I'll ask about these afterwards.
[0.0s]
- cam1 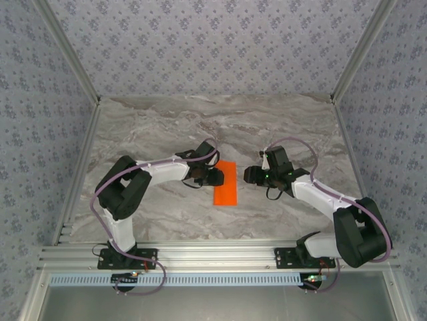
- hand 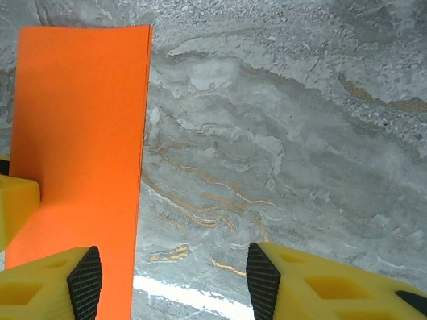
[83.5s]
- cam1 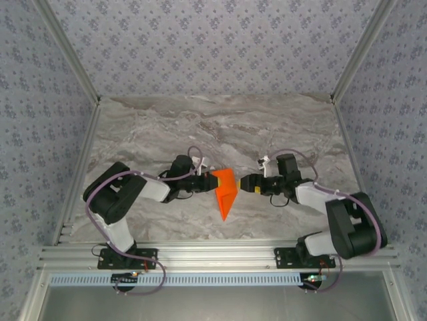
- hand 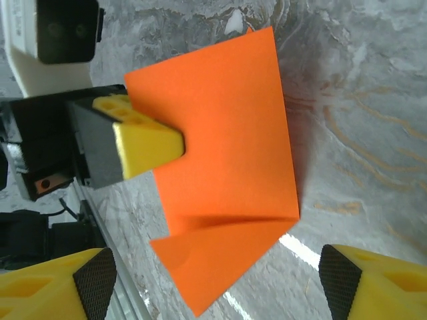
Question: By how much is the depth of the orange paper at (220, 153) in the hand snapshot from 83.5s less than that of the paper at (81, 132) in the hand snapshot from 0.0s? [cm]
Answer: 3.6

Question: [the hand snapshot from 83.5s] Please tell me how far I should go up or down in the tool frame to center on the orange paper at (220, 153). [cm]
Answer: up: 1.2

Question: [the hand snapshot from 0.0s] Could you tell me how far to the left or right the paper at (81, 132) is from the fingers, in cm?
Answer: left: 5.2

